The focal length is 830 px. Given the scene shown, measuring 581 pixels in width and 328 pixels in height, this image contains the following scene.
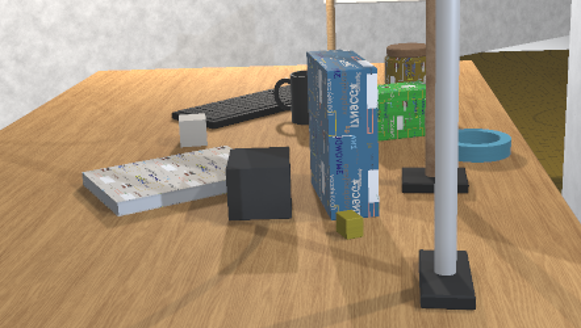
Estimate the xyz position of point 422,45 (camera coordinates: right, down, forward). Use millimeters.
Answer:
(238, -215, 1509)

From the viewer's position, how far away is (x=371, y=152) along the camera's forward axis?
102.2cm

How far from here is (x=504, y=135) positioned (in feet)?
4.248

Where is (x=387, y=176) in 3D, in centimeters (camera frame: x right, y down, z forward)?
(13.8, 1.8, 120.2)

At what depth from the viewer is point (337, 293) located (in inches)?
33.28

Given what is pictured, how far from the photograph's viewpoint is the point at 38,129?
1558mm

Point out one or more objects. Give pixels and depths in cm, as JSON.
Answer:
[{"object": "block", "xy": [348, 225], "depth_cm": 97.4}, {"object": "book", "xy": [159, 181], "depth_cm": 115.3}, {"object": "box", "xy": [259, 184], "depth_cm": 103.8}]

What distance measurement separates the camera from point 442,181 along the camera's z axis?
0.814 meters

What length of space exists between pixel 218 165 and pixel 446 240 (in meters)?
0.468

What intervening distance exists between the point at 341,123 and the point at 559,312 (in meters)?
0.342

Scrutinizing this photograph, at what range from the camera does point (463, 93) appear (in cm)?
169.7

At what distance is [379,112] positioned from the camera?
136.7 centimetres

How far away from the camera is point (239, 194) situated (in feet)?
3.418

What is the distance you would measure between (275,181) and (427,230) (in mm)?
194
